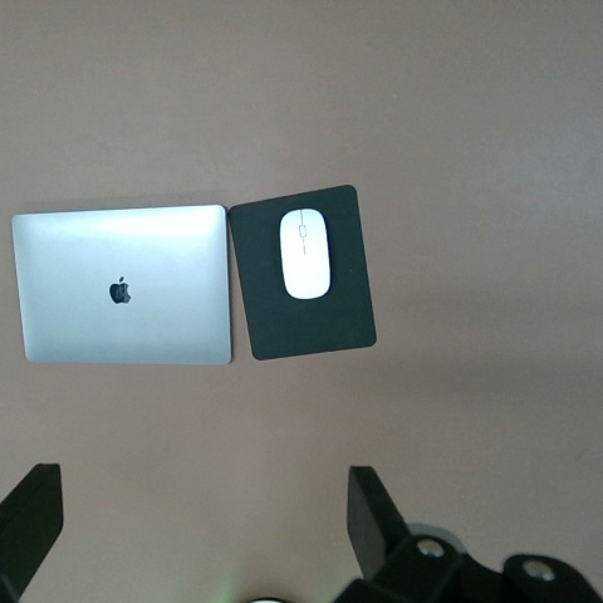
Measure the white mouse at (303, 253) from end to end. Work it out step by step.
Actual span ~ 11.0 cm
Edges: (300, 210), (308, 298)
Span in the image = sqrt((308 - 300)**2 + (298 - 210)**2) = 88 px
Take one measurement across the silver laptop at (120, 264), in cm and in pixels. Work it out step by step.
Actual span ~ 20.9 cm
Edges: (118, 210), (125, 362)
Span in the image = sqrt((125 - 118)**2 + (362 - 210)**2) = 152 px
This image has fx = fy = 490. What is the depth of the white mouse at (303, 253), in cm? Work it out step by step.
Distance from the camera = focal length * actual span / span in the image = 490 * 11.0 / 88 = 61.2 cm
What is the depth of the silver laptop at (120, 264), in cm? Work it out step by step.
Distance from the camera = focal length * actual span / span in the image = 490 * 20.9 / 152 = 67.4 cm
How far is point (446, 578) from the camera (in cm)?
9.5
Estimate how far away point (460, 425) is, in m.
0.630
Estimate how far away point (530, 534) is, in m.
0.637
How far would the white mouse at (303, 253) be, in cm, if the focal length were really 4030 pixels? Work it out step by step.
Distance from the camera = focal length * actual span / span in the image = 4030 * 11.0 / 88 = 503.8 cm
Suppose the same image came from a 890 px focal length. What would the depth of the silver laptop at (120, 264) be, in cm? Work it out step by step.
Distance from the camera = focal length * actual span / span in the image = 890 * 20.9 / 152 = 122.4 cm
